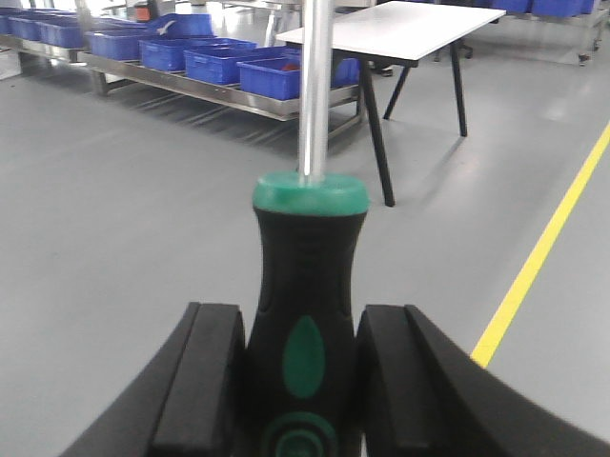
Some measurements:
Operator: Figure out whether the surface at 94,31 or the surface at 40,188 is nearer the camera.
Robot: surface at 40,188
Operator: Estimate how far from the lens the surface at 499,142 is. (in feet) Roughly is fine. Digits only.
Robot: 9
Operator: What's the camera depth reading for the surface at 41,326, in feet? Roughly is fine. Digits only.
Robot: 5
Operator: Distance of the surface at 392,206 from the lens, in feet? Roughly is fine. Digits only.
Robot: 7
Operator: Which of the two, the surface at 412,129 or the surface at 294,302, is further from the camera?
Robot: surface at 412,129
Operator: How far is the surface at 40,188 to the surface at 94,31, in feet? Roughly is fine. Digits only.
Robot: 5
